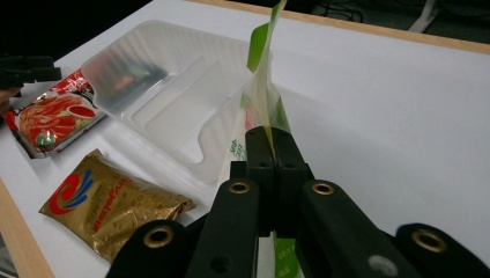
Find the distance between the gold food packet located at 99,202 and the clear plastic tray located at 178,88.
About 16 cm
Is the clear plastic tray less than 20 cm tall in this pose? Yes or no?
Yes
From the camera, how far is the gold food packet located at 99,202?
About 26 cm
